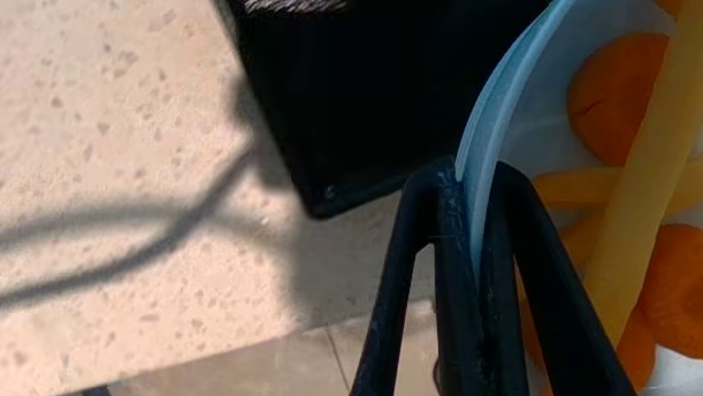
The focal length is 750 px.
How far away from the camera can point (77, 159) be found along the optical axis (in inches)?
9.59

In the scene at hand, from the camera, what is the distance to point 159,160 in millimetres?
243

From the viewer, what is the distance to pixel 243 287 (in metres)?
0.253

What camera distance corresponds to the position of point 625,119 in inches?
6.16

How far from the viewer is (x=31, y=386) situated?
0.265m

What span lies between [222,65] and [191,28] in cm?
1.4

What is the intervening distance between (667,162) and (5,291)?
215mm

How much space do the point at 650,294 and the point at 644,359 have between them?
16mm

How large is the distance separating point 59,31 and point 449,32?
0.118 meters

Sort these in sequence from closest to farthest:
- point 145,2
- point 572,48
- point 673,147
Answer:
point 673,147, point 572,48, point 145,2

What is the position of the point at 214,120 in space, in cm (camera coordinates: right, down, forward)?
(-4.2, -2.4, 23.9)

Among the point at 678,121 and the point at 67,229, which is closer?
the point at 678,121

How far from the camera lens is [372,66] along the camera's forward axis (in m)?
0.232

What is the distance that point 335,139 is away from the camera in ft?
0.777

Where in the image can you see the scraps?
(700, 176)

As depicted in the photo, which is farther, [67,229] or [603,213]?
[67,229]

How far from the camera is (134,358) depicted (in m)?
0.261

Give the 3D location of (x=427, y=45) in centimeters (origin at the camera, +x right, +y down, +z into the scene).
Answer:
(2.3, -4.6, 22.9)
